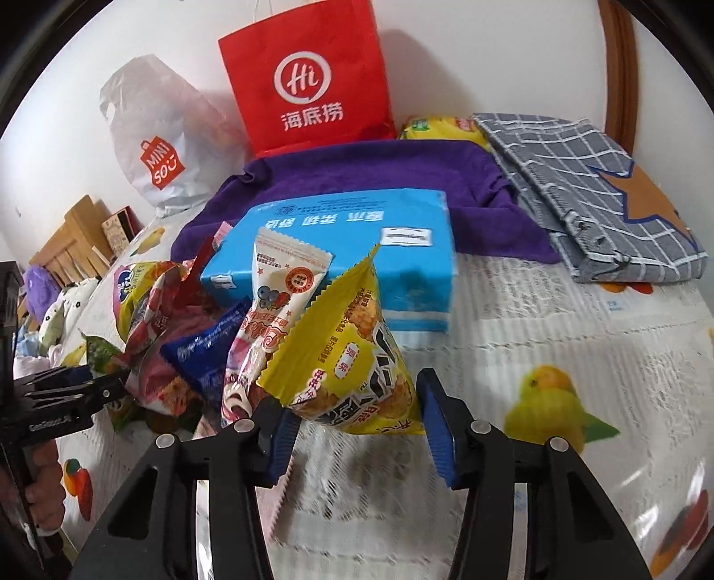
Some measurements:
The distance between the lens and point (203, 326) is 15.1 cm.
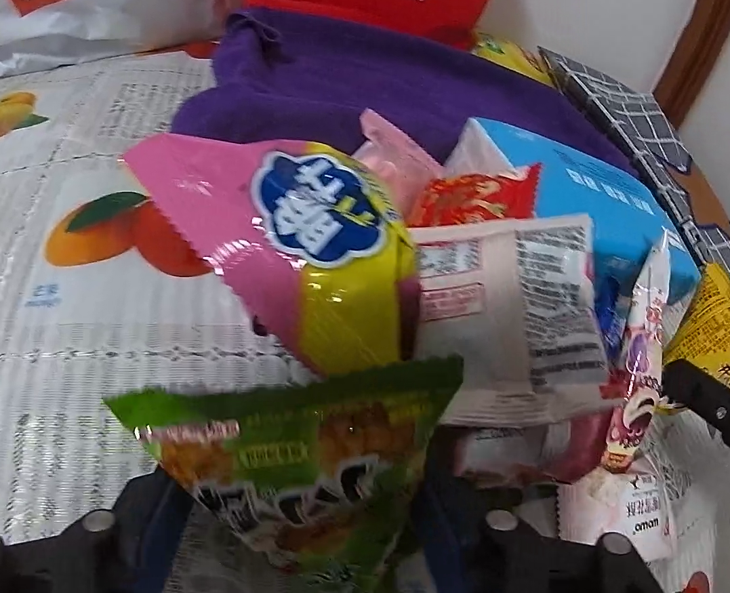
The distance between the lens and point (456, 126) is 30.4 cm.
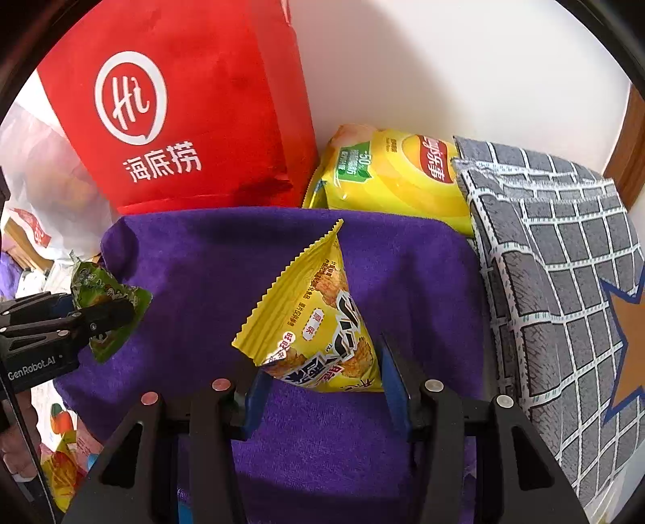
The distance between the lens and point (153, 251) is 21.2 cm.
